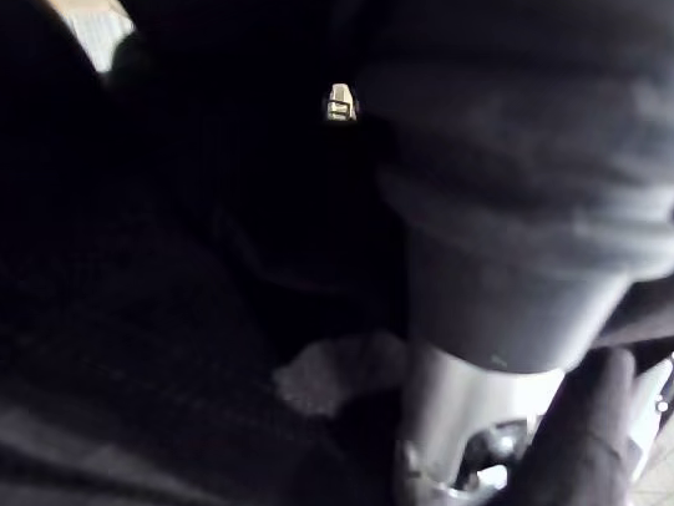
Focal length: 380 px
What distance is pixel column 497, row 411 from the camera at? Answer: 5.8 centimeters
Can you estimate how far pixel column 446, row 375 is from pixel column 476, row 435? Answer: 1.2 centimeters
How far does pixel column 165, row 340 lie from the point of view of this shot? Answer: 7.2 centimeters
